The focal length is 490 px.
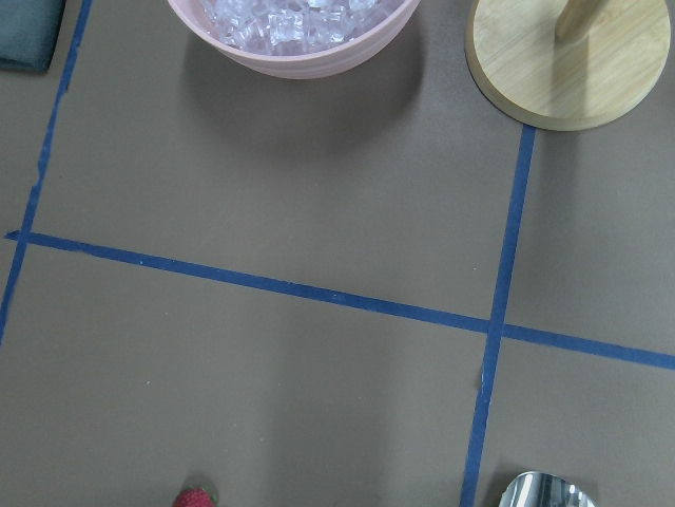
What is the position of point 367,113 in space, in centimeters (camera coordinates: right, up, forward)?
(2.3, 11.2, 39.5)

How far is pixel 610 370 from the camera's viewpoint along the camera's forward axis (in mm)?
349

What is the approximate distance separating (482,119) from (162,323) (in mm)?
302

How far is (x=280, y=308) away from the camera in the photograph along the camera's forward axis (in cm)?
38.5

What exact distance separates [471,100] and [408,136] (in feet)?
0.187

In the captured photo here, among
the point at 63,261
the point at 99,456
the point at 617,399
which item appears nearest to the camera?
the point at 617,399

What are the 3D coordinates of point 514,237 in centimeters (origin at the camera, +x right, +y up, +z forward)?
(13.2, 1.1, 36.9)

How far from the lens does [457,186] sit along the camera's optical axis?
1.242ft

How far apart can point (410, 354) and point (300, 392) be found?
0.295 feet

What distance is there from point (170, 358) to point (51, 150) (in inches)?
8.42

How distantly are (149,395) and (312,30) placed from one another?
1.015ft

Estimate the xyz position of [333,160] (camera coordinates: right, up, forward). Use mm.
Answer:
(-4, 74, 394)

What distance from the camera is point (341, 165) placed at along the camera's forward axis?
392mm

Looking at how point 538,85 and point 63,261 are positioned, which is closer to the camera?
point 538,85

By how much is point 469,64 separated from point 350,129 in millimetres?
106

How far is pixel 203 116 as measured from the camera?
16.25 inches

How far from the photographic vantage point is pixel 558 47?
0.367m

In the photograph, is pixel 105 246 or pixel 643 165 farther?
pixel 105 246

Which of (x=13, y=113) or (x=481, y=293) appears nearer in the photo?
(x=481, y=293)

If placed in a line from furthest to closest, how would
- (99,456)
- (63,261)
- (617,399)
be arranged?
(63,261)
(99,456)
(617,399)

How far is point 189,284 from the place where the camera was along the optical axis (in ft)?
1.302

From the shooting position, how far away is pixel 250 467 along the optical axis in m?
0.373

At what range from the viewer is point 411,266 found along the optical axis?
0.375m
